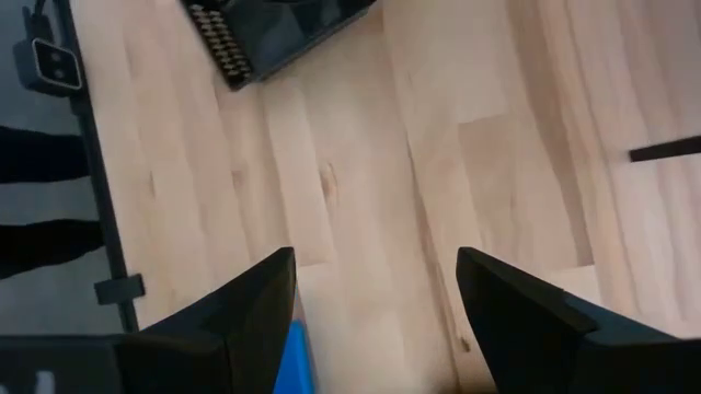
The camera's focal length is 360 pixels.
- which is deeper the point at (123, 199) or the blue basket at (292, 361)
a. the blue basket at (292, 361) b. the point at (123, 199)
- b
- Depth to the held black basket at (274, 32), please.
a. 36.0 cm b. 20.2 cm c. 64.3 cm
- a
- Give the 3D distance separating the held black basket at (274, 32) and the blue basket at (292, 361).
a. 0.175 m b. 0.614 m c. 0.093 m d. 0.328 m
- d
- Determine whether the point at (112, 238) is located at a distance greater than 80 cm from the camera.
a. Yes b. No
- b
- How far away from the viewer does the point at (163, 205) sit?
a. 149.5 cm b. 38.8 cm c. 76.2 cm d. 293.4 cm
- b
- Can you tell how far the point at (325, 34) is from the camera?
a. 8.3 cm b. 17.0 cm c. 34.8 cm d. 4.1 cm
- c
